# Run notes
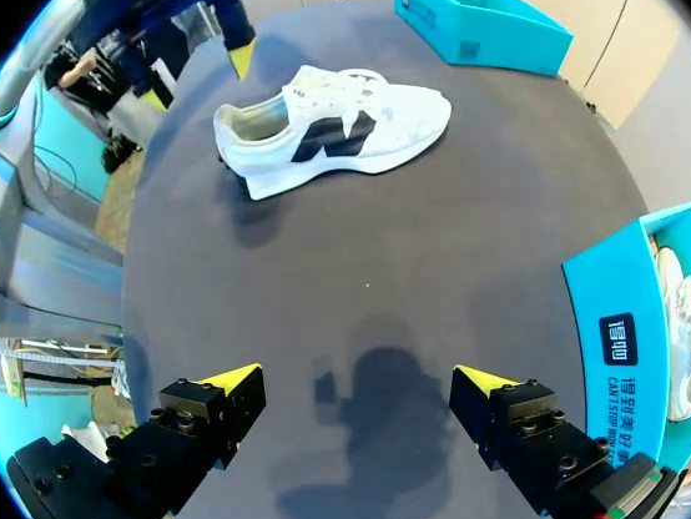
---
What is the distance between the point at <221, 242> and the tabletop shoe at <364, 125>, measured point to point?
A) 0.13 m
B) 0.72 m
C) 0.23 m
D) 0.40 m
C) 0.23 m
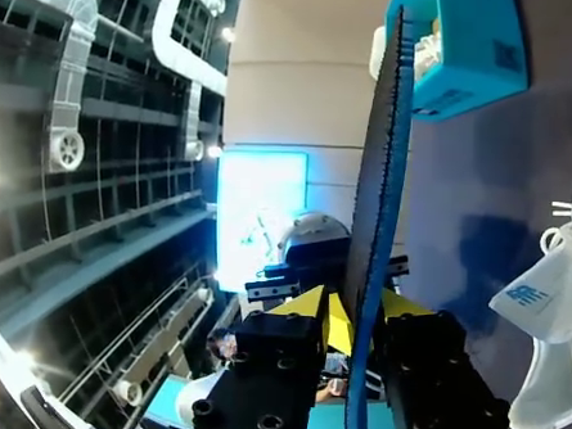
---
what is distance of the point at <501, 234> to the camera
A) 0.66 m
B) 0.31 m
B) 0.31 m
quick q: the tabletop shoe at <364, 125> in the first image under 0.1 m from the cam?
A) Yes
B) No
B) No
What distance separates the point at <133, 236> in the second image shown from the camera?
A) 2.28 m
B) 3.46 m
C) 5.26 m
C) 5.26 m
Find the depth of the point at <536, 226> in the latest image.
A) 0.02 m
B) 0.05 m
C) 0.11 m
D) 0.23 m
D) 0.23 m
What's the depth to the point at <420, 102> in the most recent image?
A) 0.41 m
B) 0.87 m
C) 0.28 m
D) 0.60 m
A) 0.41 m
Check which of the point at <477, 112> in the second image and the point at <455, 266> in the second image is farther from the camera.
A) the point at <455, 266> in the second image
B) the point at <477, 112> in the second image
A) the point at <455, 266> in the second image
